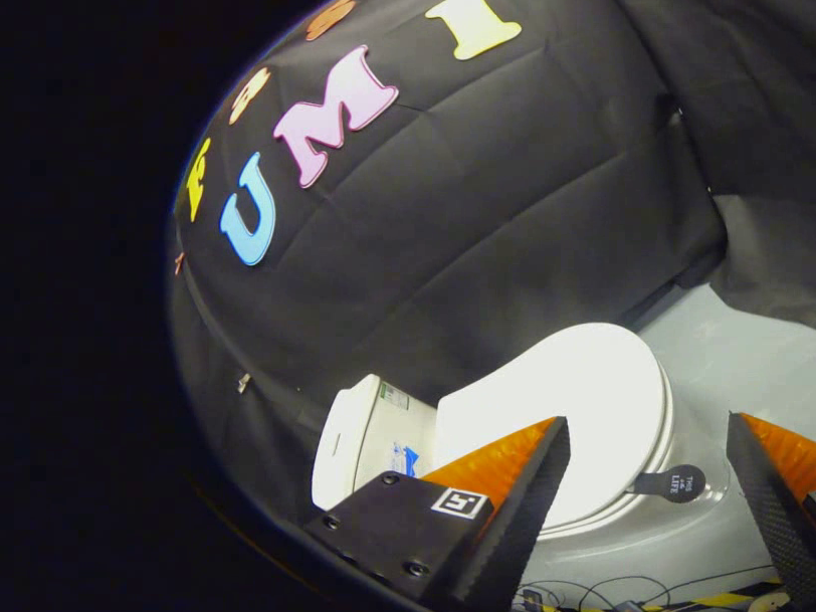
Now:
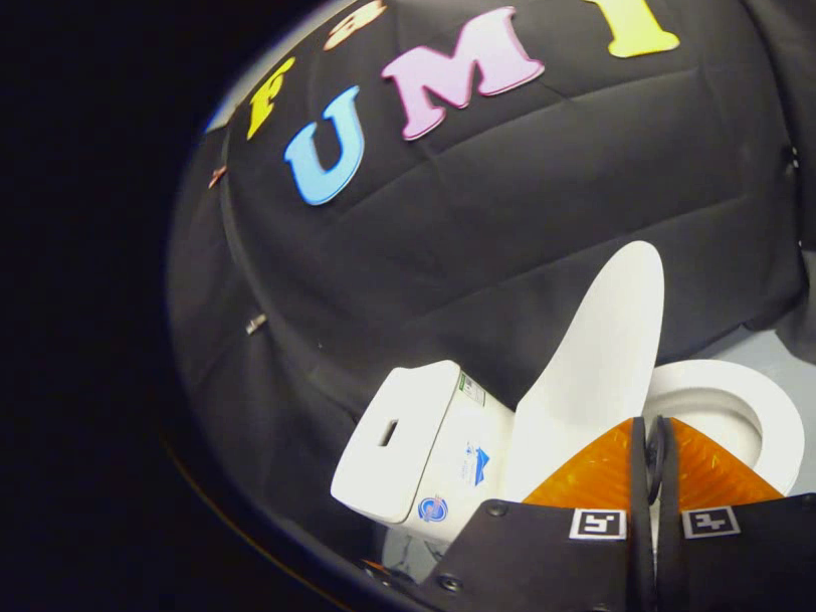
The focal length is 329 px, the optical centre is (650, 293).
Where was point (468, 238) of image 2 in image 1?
[376, 260]
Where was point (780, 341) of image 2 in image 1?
[715, 294]
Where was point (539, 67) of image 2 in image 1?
[393, 92]
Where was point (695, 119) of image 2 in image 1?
[547, 94]
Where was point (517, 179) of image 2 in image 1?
[399, 195]
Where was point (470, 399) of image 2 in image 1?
[393, 405]
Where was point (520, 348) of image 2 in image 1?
[454, 351]
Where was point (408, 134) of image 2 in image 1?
[304, 182]
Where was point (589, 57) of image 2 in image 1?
[438, 68]
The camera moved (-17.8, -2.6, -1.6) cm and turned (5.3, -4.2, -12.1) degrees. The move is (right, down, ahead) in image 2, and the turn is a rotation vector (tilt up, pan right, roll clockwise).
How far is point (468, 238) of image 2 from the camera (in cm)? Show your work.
Match in image 1: (376, 260)
Lens distortion: too large to triangulate
Depth by eye ≈ 68.7 cm
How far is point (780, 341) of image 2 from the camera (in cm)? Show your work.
Match in image 1: (715, 294)
Lens distortion: too large to triangulate
Depth by eye ≈ 108.9 cm
